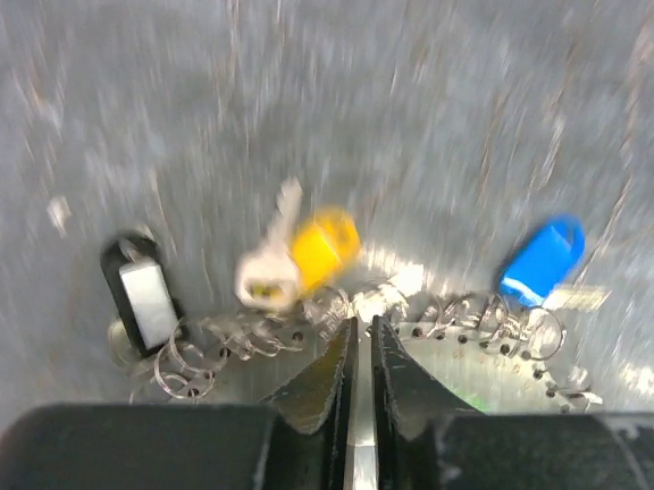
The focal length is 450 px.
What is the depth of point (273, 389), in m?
0.088
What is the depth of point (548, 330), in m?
0.199
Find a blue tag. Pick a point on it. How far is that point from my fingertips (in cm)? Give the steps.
Where the fingertips would meet: at (364, 328), depth ~ 14.9 cm
Blue tag: at (556, 247), depth ~ 19.5 cm
Forward = object depth - fingertip depth = 19.5 - 14.9 = 4.6 cm
Right of the fingertips ~ 8.4 cm
Down from the fingertips ~ -2.9 cm
Total distance = sqrt(forward**2 + right**2 + down**2) = sqrt(4.6**2 + 8.4**2 + (-2.9)**2) = 10.0 cm
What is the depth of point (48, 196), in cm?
16.9
